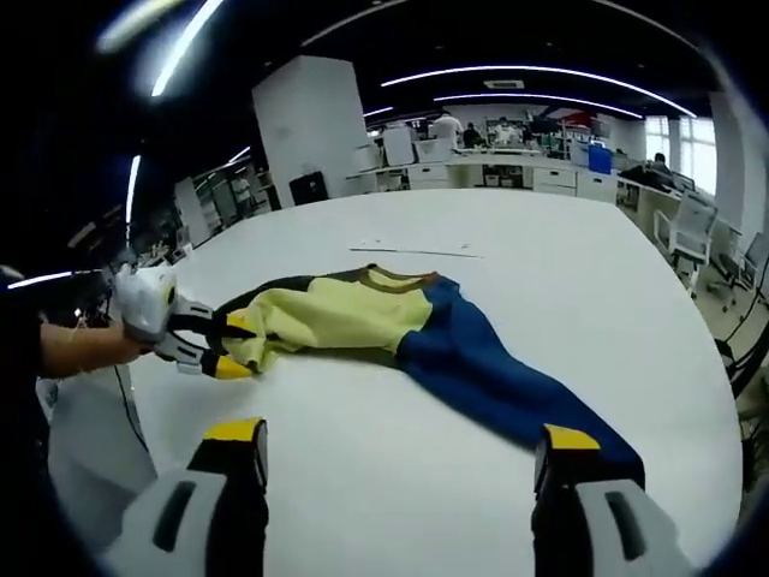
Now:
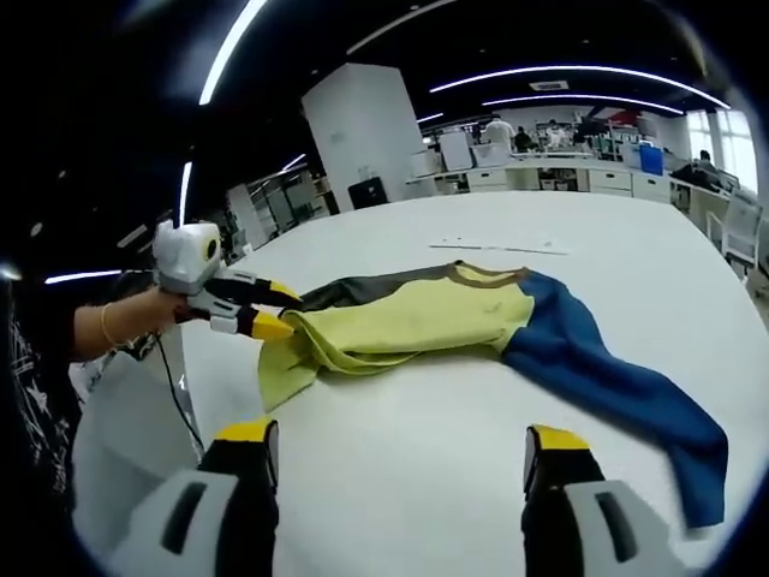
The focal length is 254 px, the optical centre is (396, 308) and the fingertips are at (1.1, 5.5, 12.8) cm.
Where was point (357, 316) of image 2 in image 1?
[272, 318]
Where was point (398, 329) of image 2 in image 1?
[304, 331]
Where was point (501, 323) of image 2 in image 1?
[395, 327]
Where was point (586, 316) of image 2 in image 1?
[480, 323]
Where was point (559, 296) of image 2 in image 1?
[453, 301]
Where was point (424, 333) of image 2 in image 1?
[324, 335]
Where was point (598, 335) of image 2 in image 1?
[495, 340]
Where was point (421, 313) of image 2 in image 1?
[324, 314]
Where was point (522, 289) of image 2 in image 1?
[425, 294]
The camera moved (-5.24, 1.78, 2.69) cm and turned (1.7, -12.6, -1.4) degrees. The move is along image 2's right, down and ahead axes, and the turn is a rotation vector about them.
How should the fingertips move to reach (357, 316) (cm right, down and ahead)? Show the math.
Same point in image 1: (272, 318)
Lens distortion: too large to triangulate
Estimated depth ≈ 33.7 cm
Right of the camera = (x - centre x) × depth / focal length = (357 - 396) × 33.7 / 254 = -5.2 cm
Down from the camera = (y - centre y) × depth / focal length = (316 - 308) × 33.7 / 254 = 1.1 cm
Offset = (right, down, depth) - fingertips = (-5.2, 1.1, 33.7) - (1.1, 5.5, 12.8) = (-6.3, -4.4, 20.9) cm
Is that point where the fingertips would close? no
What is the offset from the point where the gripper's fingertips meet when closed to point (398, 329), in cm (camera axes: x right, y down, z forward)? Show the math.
Same point in image 1: (304, 331)
Lens distortion: too large to triangulate
Estimated depth ≈ 29.9 cm
Right of the camera = (x - centre x) × depth / focal length = (398 - 396) × 29.9 / 254 = 0.2 cm
Down from the camera = (y - centre y) × depth / focal length = (329 - 308) × 29.9 / 254 = 2.5 cm
Offset = (right, down, depth) - fingertips = (0.2, 2.5, 29.9) - (1.1, 5.5, 12.8) = (-0.9, -3.0, 17.1) cm
Is that point where the fingertips would close? no
